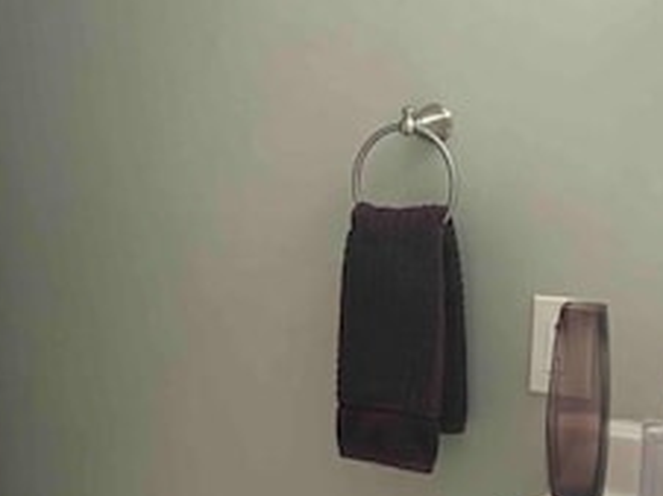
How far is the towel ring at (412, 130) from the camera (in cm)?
237.7
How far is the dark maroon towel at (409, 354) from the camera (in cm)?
234.0
